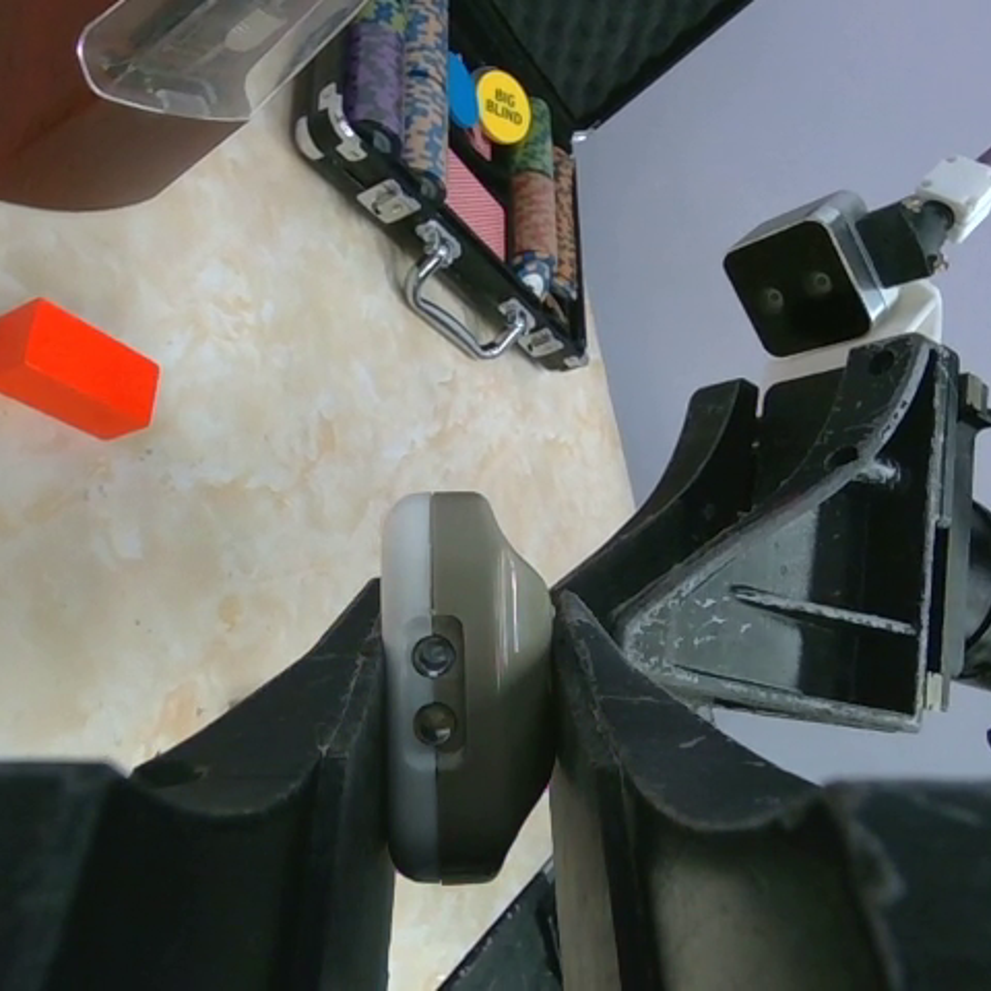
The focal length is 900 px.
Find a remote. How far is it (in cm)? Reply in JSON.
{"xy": [467, 723], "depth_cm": 10.5}
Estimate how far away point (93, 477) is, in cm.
32.1
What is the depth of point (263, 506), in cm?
39.5
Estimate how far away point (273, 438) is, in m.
0.409
